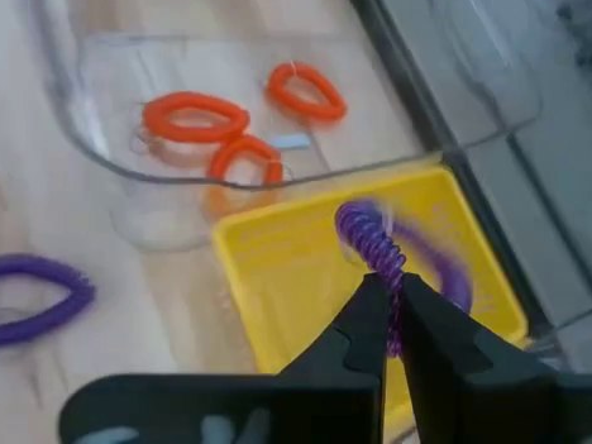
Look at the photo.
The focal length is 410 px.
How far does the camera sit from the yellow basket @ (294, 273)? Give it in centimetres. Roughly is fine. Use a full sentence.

From where the picture was taken, the yellow basket @ (294, 273) is about 24 cm away.

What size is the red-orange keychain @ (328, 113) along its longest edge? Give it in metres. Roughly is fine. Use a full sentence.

The span of the red-orange keychain @ (328, 113) along its longest direction is 0.06 m.

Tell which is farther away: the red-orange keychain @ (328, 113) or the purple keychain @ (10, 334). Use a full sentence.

Between the red-orange keychain @ (328, 113) and the purple keychain @ (10, 334), the one lying at greater depth is the red-orange keychain.

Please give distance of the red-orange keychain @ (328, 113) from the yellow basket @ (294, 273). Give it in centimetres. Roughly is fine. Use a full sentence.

From the red-orange keychain @ (328, 113) to the yellow basket @ (294, 273) it is 12 cm.

